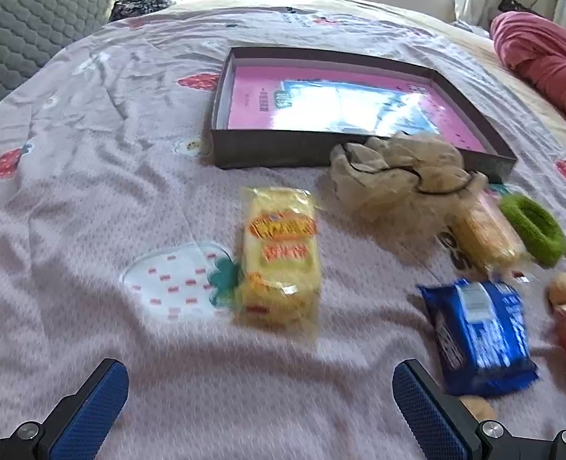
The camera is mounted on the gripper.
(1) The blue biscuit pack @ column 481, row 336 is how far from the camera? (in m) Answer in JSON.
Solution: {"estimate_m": 0.132}
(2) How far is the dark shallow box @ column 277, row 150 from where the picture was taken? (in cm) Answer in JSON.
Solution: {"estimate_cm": 25.1}
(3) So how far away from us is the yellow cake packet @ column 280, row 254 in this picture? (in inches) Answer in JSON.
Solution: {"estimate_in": 6.3}
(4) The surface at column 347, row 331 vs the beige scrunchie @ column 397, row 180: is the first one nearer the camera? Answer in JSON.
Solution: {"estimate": true}
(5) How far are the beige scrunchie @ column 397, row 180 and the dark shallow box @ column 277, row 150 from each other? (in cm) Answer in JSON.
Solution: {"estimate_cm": 10.4}
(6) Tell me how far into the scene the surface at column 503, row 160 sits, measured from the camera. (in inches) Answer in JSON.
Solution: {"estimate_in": 10.2}
